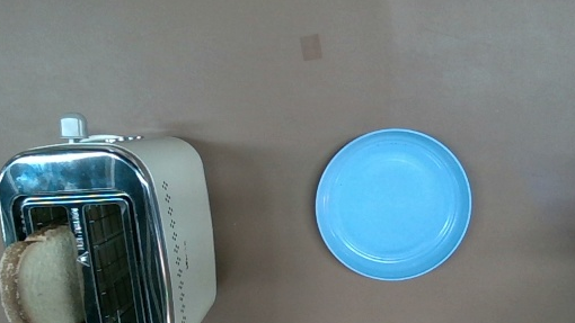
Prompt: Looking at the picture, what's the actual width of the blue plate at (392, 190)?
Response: 19.8 centimeters

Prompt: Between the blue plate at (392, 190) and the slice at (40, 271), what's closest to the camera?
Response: the slice

